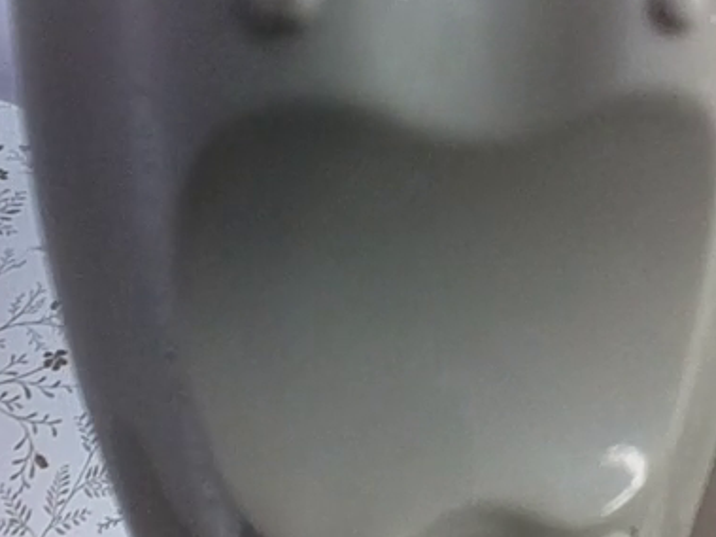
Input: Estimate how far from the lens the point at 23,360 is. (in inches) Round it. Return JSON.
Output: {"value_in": 16}
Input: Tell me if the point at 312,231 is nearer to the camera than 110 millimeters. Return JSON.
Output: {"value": true}
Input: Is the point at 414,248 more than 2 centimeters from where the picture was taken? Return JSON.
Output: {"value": true}
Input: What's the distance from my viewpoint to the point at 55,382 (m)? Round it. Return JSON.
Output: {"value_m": 0.41}
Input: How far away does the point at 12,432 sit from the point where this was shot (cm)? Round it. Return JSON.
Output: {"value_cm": 37}
